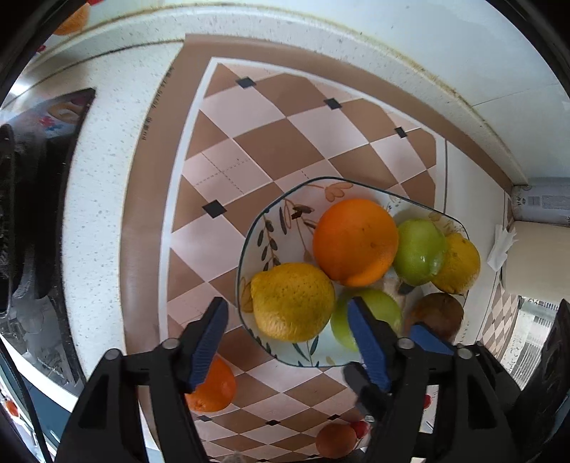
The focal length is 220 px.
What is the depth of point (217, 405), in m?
0.139
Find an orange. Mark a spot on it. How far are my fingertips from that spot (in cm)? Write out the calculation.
Where the fingertips would meet: pixel (286, 298), depth ≈ 13.1 cm
Orange: pixel (355, 240), depth ≈ 13.2 cm
Forward = object depth − fingertip depth = 13.2 − 13.1 = 0.1 cm
Right of the fingertips ≈ 4.3 cm
Down from the fingertips ≈ -3.6 cm
Total distance = √(forward² + right² + down²) = √(0.1² + 4.3² + (-3.6)²) = 5.6 cm
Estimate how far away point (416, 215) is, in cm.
17.9
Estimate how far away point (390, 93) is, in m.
0.185
